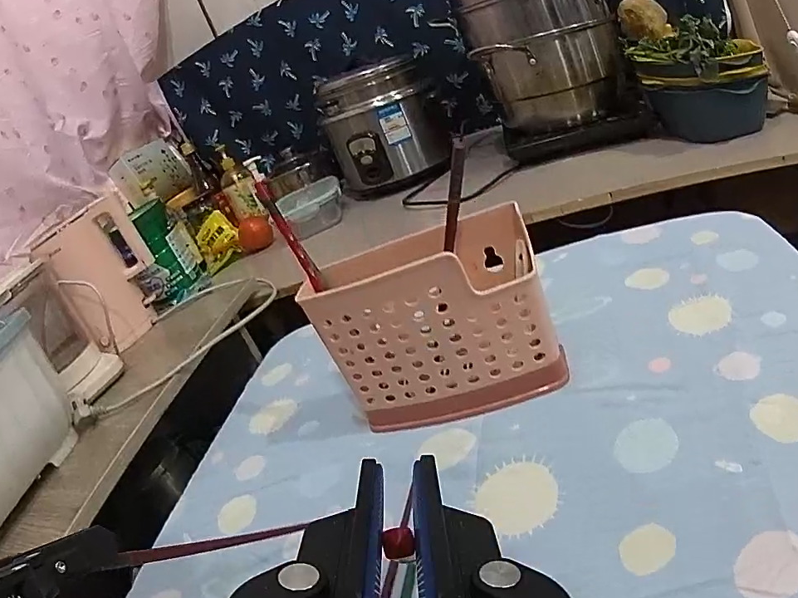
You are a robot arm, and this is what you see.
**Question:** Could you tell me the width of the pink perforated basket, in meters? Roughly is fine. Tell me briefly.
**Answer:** Probably around 0.18 meters.

